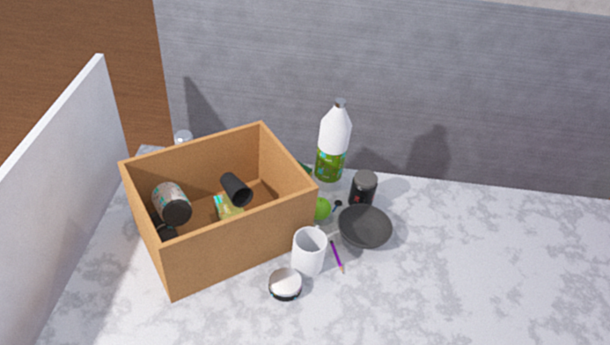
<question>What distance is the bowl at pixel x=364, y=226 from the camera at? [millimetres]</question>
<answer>1288</answer>
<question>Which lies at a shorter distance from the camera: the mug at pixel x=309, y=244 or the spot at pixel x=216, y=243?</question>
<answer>spot at pixel x=216, y=243</answer>
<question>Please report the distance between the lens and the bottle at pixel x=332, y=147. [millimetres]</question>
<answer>1258</answer>
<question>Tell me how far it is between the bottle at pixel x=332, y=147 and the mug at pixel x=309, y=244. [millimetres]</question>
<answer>283</answer>
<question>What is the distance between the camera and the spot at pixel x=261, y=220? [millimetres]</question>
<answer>1040</answer>
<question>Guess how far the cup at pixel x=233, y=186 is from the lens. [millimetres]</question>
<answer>1181</answer>
